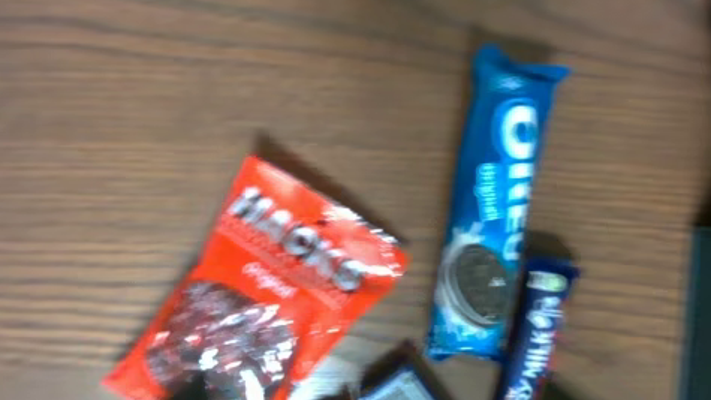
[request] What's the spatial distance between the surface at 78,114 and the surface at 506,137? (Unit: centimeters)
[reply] 25.6 centimetres
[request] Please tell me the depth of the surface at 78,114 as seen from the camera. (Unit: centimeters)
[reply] 30.3 centimetres
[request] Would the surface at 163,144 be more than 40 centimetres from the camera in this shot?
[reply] no
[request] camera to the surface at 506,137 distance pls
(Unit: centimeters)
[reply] 27.1 centimetres
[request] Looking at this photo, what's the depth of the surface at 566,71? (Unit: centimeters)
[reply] 29.1 centimetres
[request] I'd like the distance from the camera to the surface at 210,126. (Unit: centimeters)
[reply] 30.6 centimetres
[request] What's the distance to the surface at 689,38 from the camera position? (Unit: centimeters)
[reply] 31.6 centimetres
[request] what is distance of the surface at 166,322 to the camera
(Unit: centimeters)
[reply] 28.5 centimetres
